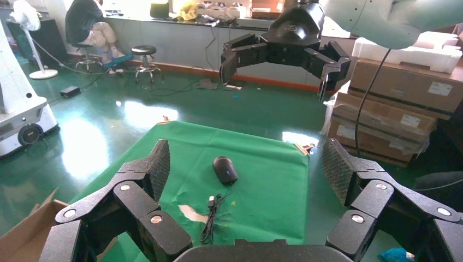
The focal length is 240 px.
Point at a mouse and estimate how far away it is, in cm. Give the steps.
Location: (225, 170)
Endpoints: (219, 156), (231, 184)
Size in the image = sqrt((231 - 219)**2 + (184 - 156)**2) = 30 px
Physical size ~ 9.3 cm
Depth = focal length * physical size / size in the image = 240 * 9.3 / 30 = 74.4 cm
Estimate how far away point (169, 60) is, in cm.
392.0
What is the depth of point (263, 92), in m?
3.431
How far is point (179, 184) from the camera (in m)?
0.691
